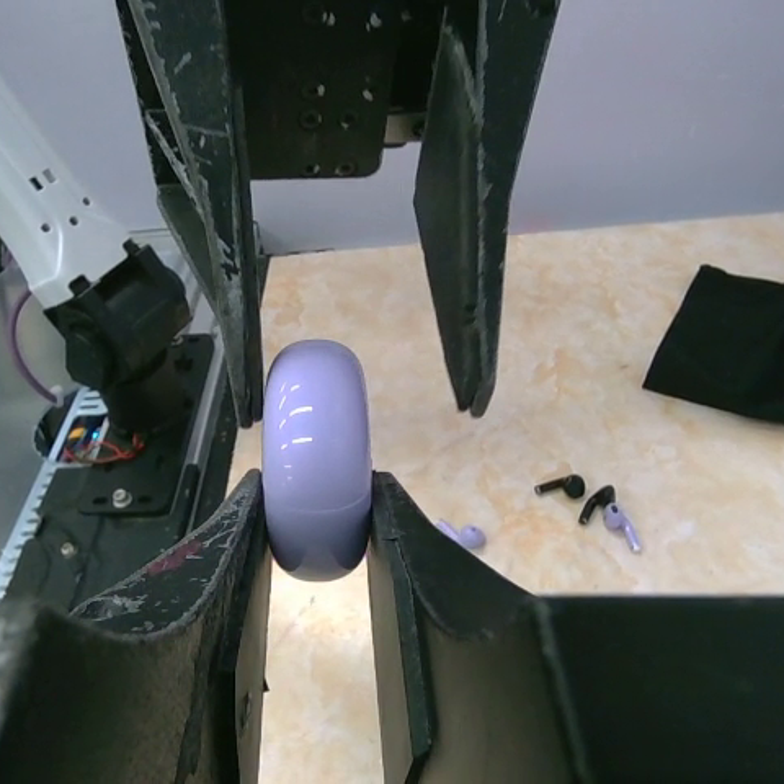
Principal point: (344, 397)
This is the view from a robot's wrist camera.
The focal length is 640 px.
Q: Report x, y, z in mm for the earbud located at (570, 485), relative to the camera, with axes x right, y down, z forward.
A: (154, 60, 435)
